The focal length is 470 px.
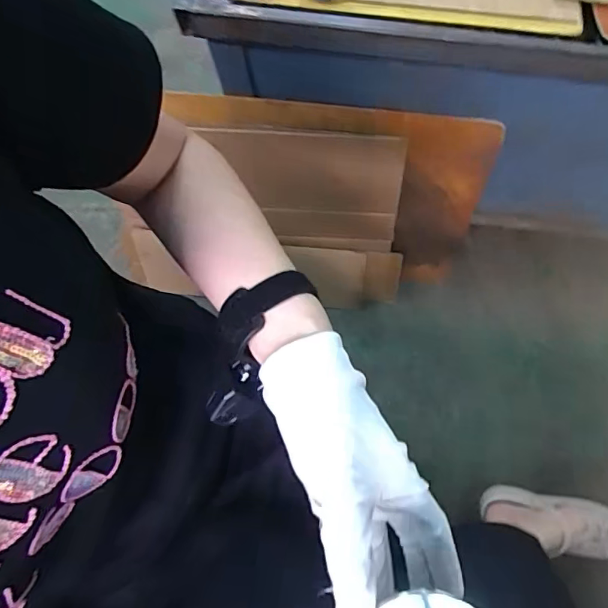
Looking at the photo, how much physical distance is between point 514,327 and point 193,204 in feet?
3.006

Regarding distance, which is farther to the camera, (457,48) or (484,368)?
(484,368)

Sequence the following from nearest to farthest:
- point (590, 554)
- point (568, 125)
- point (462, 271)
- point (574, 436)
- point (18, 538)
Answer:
1. point (18, 538)
2. point (568, 125)
3. point (590, 554)
4. point (574, 436)
5. point (462, 271)

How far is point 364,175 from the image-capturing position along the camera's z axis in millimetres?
840

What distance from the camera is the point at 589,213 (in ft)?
2.856

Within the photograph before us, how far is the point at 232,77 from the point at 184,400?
544 mm

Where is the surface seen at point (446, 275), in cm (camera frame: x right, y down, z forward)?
(36.7, -7.4, 115.4)

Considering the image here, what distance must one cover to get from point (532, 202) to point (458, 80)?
0.376 meters

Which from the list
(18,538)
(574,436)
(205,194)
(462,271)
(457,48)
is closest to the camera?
(18,538)

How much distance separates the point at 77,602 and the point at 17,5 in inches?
14.91

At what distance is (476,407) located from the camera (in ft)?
3.588

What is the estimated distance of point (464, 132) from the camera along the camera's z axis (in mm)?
714

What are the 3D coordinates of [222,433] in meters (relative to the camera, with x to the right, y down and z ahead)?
(-0.066, 0.109, 0.421)

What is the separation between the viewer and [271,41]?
0.598 m

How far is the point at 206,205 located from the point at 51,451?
0.579 ft

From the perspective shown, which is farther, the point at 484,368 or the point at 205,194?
the point at 484,368

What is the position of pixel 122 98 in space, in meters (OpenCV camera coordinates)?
(-0.101, -0.118, 0.278)

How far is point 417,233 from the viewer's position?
37.94 inches

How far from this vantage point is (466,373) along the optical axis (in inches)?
43.61

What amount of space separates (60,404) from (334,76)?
59.9 cm

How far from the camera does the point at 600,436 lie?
3.225 ft

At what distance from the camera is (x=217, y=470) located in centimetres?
41.8

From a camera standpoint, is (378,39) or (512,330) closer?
(378,39)
